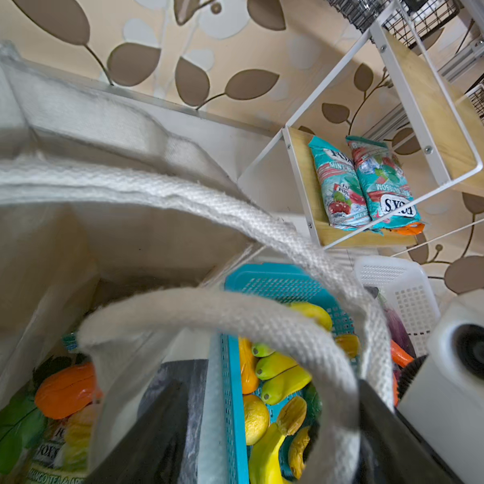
### How far to go forward till I'm level with the yellow toy fruit at x=255, y=410? Reply in plain English.
Measured along the approach axis, the fingertips are short of the yellow toy fruit at x=255, y=410 by 16.7 centimetres.

### State the lateral offset of the yellow toy fruit at x=255, y=410 with respect to the gripper tips. Reply in plain English.
The horizontal offset in the image from the tool tip to the yellow toy fruit at x=255, y=410 is 1.6 centimetres left.

### In the wrist camera, up or down from the end effector centerline, how far is the yellow toy fruit at x=255, y=410? Reply in plain English.
In the eye-in-hand camera, the up/down gap between the gripper's aim and the yellow toy fruit at x=255, y=410 is 26.2 centimetres down.

